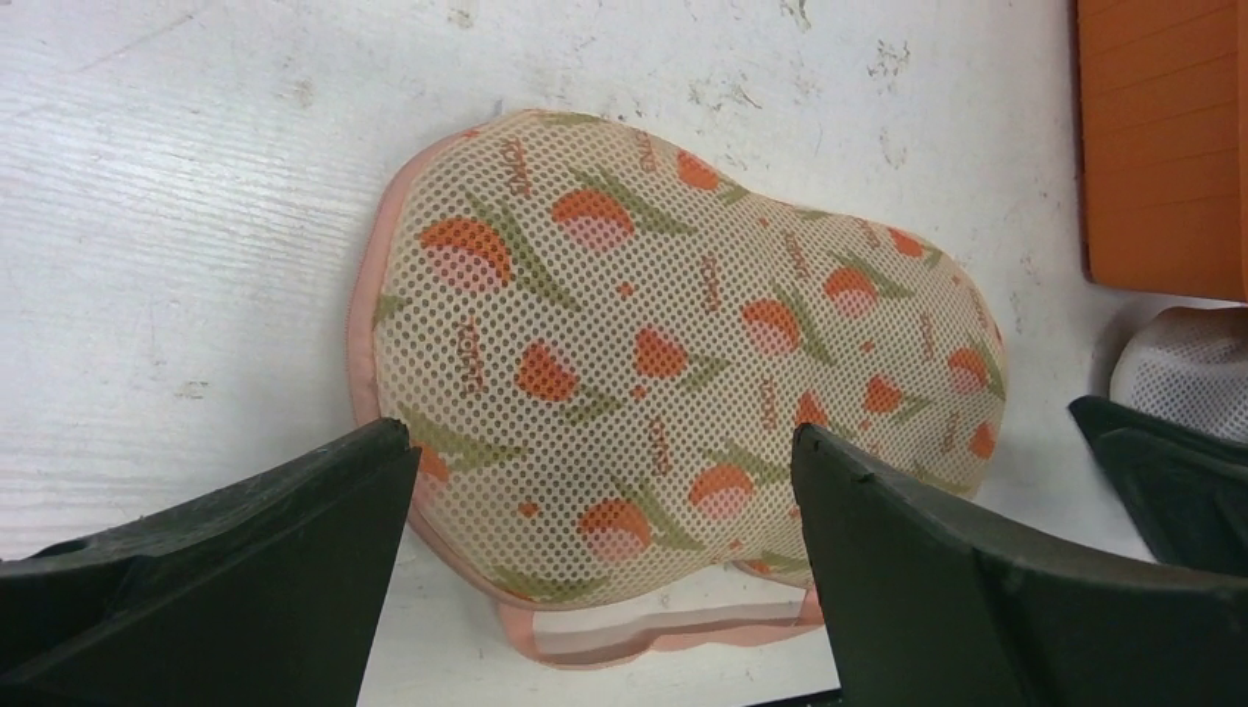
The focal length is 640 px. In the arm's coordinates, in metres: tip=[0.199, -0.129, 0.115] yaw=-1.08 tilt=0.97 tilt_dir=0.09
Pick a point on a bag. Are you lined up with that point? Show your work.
Bag: pixel (617, 315)
Going straight down, the gripper lands at: (508, 409)
Error right in the image: about 0.040 m
Error up in the image: about 0.031 m
Image right, in the arm's axes = (cos(yaw), sin(yaw)) = (cos(-1.08), sin(-1.08)) = (0.471, -0.882)
Image up, in the arm's axes = (-sin(yaw), cos(yaw)) = (0.882, 0.471)
Move = error right * image right + error up * image up = 0.040 * (0.471, -0.882) + 0.031 * (0.882, 0.471) = (0.046, -0.021) m
New position = tip + move = (0.199, -0.129) + (0.046, -0.021) = (0.245, -0.150) m
Distance to move = sqrt(0.046^2 + (-0.021)^2) = 0.051 m
Lined up (within 0.02 m)? 0.051 >= 0.02, so no
